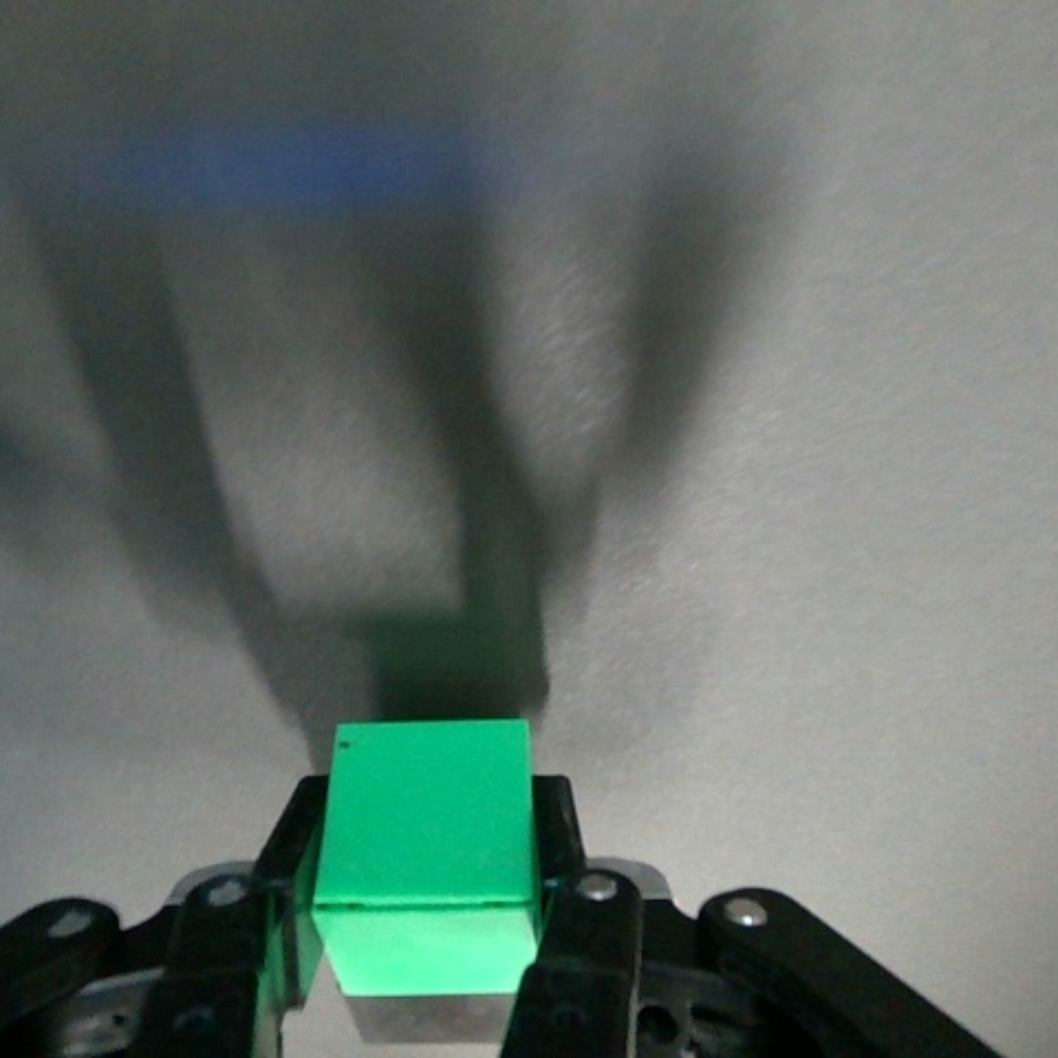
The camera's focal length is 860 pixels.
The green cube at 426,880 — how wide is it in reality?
About 3.3 cm.
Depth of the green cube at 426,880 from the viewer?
That's 12.8 cm.
